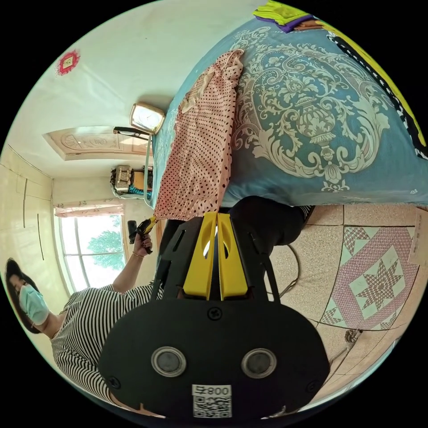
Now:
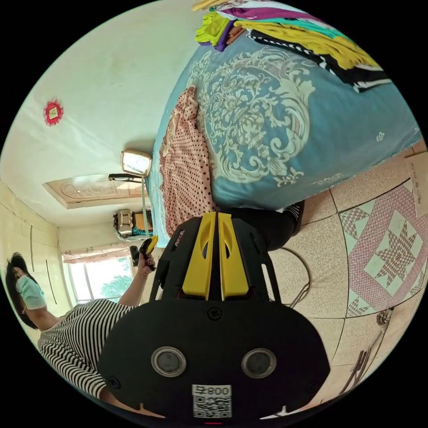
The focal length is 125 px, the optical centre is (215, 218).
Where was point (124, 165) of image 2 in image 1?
[133, 119]
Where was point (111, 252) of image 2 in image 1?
[104, 208]
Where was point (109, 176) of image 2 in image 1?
[115, 129]
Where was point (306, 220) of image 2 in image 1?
[313, 221]
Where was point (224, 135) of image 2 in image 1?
[278, 114]
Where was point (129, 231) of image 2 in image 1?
[126, 188]
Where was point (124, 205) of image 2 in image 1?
[124, 161]
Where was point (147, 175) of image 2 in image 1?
[155, 133]
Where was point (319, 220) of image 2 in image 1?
[325, 226]
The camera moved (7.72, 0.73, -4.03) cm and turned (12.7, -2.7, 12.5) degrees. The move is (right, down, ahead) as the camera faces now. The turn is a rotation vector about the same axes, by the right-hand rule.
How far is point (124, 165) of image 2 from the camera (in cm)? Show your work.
In image 1: (133, 119)
Lens distortion: too large to triangulate
Depth ≈ 123.1 cm
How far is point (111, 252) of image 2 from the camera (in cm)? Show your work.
In image 1: (104, 208)
Lens distortion: too large to triangulate
Depth ≈ 276.9 cm
